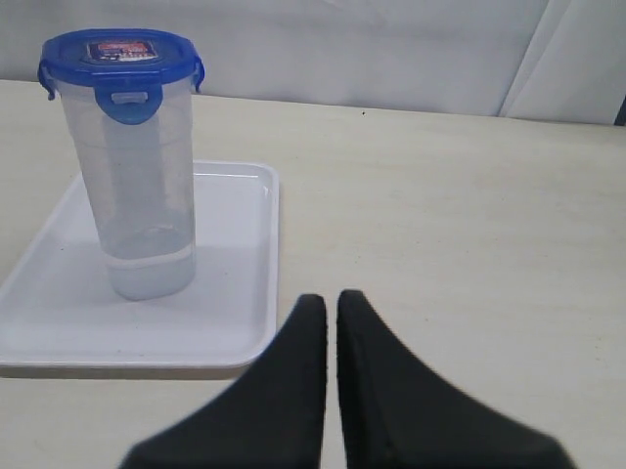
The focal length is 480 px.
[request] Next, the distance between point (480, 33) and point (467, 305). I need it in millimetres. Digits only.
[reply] 413
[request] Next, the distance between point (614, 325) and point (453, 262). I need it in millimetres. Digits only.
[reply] 132
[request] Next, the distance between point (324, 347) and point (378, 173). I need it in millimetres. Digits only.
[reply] 479
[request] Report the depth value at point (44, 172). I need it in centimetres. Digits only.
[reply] 50
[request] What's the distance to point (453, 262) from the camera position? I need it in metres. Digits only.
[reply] 0.44
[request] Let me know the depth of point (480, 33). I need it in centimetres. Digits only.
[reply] 64
